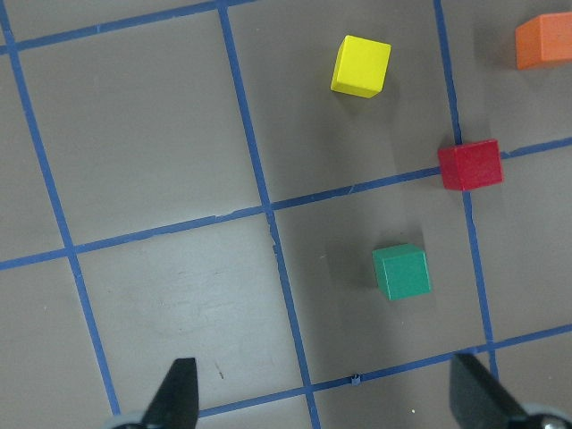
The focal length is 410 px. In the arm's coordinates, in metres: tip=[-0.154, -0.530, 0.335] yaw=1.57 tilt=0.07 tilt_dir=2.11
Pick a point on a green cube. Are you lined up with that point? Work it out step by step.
Green cube: pixel (402, 273)
Spot straight below the gripper: (285, 241)
Gap right in the picture ~ 0.130 m
Gap up in the picture ~ -0.034 m
Picture right, in the arm's axes = (cos(yaw), sin(yaw)) = (cos(1.57), sin(1.57)) = (0.001, 1.000)
Picture up, in the arm's axes = (-sin(yaw), cos(yaw)) = (-1.000, 0.001)
Move = gap right * picture right + gap up * picture up = 0.130 * (0.001, 1.000) + (-0.034) * (-1.000, 0.001) = (0.034, 0.130) m
Target = tip + move = (-0.154, -0.530) + (0.034, 0.130) = (-0.120, -0.400) m
Length of the move = sqrt(0.034**2 + 0.130**2) = 0.134 m
Lined up (within 0.02 m)? 0.134 >= 0.02, so no
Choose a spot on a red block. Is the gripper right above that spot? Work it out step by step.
Red block: pixel (471, 165)
Spot straight below the gripper: (285, 241)
Gap right in the picture ~ 0.206 m
Gap up in the picture ~ 0.084 m
Picture right, in the arm's axes = (cos(yaw), sin(yaw)) = (cos(1.57), sin(1.57)) = (0.001, 1.000)
Picture up, in the arm's axes = (-sin(yaw), cos(yaw)) = (-1.000, 0.001)
Move = gap right * picture right + gap up * picture up = 0.206 * (0.001, 1.000) + 0.084 * (-1.000, 0.001) = (-0.084, 0.206) m
Target = tip + move = (-0.154, -0.530) + (-0.084, 0.206) = (-0.238, -0.324) m
Length of the move = sqrt((-0.084)**2 + 0.206**2) = 0.222 m
Lined up (within 0.02 m)? 0.222 >= 0.02, so no
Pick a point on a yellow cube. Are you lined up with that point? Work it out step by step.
Yellow cube: pixel (362, 60)
Spot straight below the gripper: (285, 241)
Gap right in the picture ~ 0.084 m
Gap up in the picture ~ 0.195 m
Picture right, in the arm's axes = (cos(yaw), sin(yaw)) = (cos(1.57), sin(1.57)) = (0.001, 1.000)
Picture up, in the arm's axes = (-sin(yaw), cos(yaw)) = (-1.000, 0.001)
Move = gap right * picture right + gap up * picture up = 0.084 * (0.001, 1.000) + 0.195 * (-1.000, 0.001) = (-0.195, 0.084) m
Target = tip + move = (-0.154, -0.530) + (-0.195, 0.084) = (-0.349, -0.446) m
Length of the move = sqrt((-0.195)**2 + 0.084**2) = 0.212 m
Lined up (within 0.02 m)? 0.212 >= 0.02, so no
